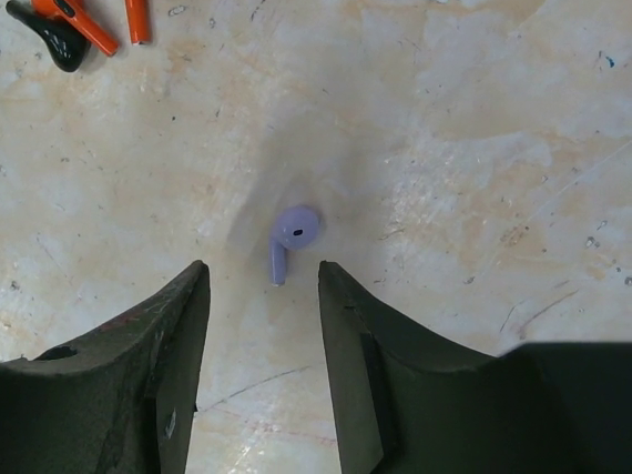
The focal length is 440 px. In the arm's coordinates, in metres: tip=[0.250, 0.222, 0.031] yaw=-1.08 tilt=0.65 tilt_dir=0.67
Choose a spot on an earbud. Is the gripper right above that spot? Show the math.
Earbud: pixel (295, 229)
Spot straight below the gripper: (273, 252)
Gap right in the picture ≈ 0.008 m
Gap up in the picture ≈ 0.011 m
Picture right, in the arm's axes = (cos(yaw), sin(yaw)) = (cos(-1.08), sin(-1.08)) = (0.471, -0.882)
Picture up, in the arm's axes = (-sin(yaw), cos(yaw)) = (0.882, 0.471)
Move = gap right × picture right + gap up × picture up = 0.008 × (0.471, -0.882) + 0.011 × (0.882, 0.471) = (0.013, -0.002) m
New position = tip + move = (0.250, 0.222) + (0.013, -0.002) = (0.263, 0.220) m
Distance to move = √(0.013² + (-0.002)²) = 0.013 m
Lined up (within 0.02 m)? 0.013 < 0.02, so yes
